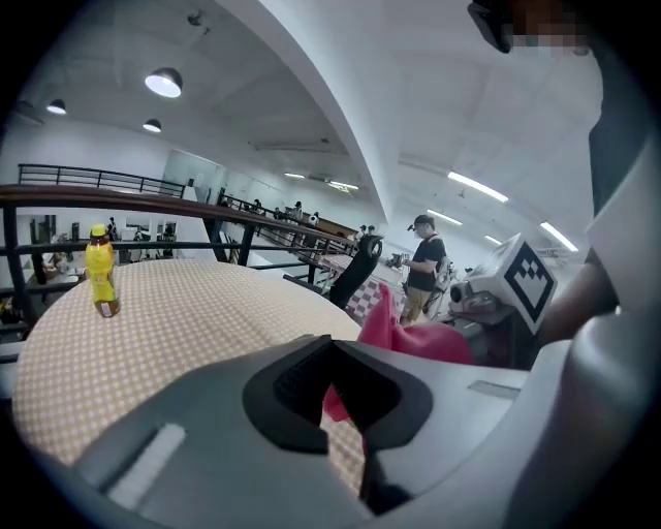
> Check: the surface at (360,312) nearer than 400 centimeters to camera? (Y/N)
Y
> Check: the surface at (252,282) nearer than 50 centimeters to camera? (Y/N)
N
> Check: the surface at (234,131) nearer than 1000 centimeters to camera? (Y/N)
Y
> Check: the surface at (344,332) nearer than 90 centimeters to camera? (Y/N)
Y
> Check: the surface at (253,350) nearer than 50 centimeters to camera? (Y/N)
Y
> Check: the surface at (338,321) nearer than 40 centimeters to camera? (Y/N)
N
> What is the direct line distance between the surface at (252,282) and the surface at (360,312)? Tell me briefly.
Just about 126.0 centimeters.
